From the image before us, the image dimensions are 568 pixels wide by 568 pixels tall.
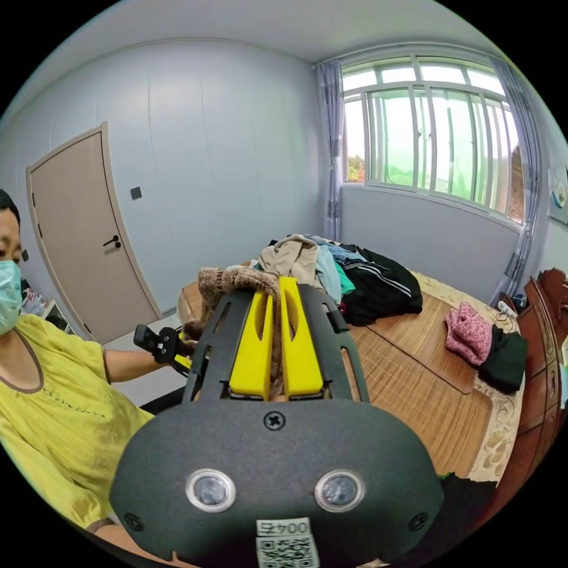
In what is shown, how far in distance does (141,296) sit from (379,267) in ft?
7.512

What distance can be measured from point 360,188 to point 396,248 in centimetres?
90.7

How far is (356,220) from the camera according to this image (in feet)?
7.605

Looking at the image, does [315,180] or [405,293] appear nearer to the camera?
[405,293]

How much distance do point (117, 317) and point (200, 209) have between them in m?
1.602

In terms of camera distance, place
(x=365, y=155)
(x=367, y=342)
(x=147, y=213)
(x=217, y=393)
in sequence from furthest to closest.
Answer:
(x=365, y=155)
(x=147, y=213)
(x=367, y=342)
(x=217, y=393)

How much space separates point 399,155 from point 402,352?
2.212 m

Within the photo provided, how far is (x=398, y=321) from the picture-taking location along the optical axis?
909mm

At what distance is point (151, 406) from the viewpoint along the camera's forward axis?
0.491m

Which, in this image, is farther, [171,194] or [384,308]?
[171,194]

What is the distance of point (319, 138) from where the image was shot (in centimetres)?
202.7

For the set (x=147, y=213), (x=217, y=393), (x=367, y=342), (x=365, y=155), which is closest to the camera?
(x=217, y=393)

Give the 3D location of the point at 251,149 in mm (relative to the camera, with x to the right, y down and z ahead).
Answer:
(-341, -1487, 1644)

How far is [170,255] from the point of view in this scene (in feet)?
5.433

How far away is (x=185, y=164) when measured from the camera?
4.463 feet

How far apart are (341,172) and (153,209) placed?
7.864ft

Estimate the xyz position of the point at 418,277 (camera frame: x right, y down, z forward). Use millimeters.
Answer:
(1108, -57, 1248)

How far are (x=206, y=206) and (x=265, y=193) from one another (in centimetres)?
72.1

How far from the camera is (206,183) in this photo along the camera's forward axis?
1563 millimetres

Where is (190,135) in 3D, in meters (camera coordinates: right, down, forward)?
(-0.887, -1.446, 1.244)

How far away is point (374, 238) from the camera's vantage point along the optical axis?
2199 millimetres

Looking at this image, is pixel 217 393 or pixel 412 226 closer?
pixel 217 393

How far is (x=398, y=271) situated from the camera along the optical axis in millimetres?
1037
